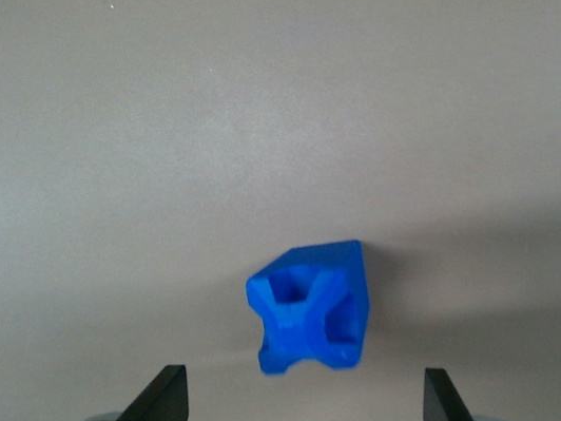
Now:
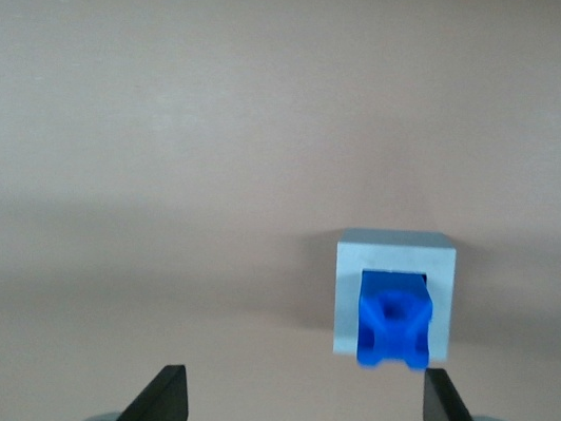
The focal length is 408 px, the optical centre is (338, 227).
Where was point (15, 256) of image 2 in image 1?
[209, 275]
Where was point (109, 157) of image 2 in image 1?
[341, 63]
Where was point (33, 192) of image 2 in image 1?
[221, 160]
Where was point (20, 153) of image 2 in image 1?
[190, 102]
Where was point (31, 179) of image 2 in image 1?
[214, 140]
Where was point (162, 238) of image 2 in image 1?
[460, 176]
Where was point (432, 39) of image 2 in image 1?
out of view
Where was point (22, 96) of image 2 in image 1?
[179, 8]
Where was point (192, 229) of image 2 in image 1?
[512, 145]
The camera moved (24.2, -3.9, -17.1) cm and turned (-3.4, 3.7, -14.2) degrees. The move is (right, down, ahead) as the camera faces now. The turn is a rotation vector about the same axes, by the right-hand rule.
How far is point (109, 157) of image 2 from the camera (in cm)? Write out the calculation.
Same point in image 1: (341, 63)
Lens distortion: small
Corrected for the turn = (341, 63) rotated by (3.4, -3.7, 14.2) degrees = (359, 37)
Disparity in x = 359 − 109 = 250 px
Pixels from centre = 359 − 338 = 21 px
Depth = (focal length × move right − pixels from centre × move ahead) / disparity = (408 × 24.2 − 21 × (-17.1)) / 250 = (9873.6 − (-359.1)) / 250 = 10232.7 / 250 = 40.9 cm
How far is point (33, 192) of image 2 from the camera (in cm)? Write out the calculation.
Same point in image 1: (221, 160)
Lens distortion: small
Corrected for the turn = (221, 160) rotated by (3.4, -3.7, 14.2) degrees = (214, 102)
Disparity in x = 214 − 33 = 181 px
Pixels from centre = 214 − 338 = -124 px
Depth = (focal length × move right − pixels from centre × move ahead) / disparity = (408 × 24.2 − (-124) × (-17.1)) / 181 = (9873.6 − 2120.4) / 181 = 7753.2 / 181 = 42.8 cm
